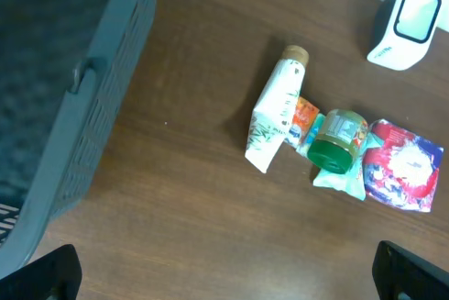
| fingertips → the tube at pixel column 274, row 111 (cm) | 39.9 |
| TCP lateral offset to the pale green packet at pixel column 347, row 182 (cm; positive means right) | 19.2 |
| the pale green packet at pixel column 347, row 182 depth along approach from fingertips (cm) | 34.2 |
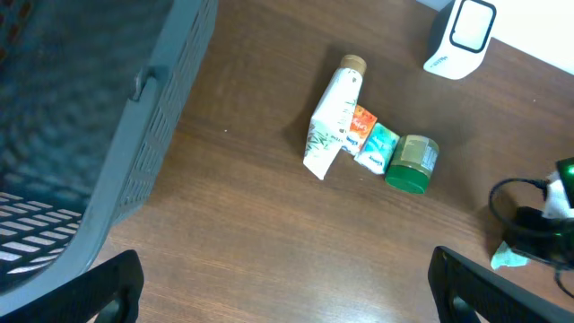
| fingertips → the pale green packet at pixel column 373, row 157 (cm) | 42.1 |
